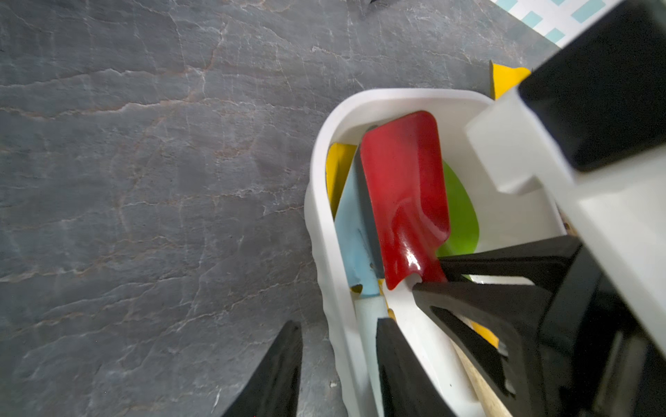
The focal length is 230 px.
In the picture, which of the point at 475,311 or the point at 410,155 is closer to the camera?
the point at 475,311

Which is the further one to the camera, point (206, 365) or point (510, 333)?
point (206, 365)

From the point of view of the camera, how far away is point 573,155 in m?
0.062

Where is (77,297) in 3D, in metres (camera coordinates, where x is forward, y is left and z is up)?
(0.114, 0.126, -0.043)

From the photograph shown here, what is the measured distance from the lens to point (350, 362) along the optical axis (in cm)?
8.8

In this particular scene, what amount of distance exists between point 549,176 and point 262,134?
154 mm

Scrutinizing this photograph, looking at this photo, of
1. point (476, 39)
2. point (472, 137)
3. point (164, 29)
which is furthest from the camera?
point (476, 39)

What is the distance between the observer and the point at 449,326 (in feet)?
0.457

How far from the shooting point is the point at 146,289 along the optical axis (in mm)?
124

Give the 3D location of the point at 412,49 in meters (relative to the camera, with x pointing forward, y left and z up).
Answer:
(0.244, -0.083, 0.152)

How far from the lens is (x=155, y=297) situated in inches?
4.92

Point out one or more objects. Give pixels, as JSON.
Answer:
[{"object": "storage box", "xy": [324, 202]}]

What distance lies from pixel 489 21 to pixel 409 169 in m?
0.324

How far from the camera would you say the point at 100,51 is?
14.0 centimetres

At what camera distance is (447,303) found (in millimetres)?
128

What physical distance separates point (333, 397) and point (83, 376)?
12.8 cm

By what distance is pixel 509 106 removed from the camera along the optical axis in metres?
0.071
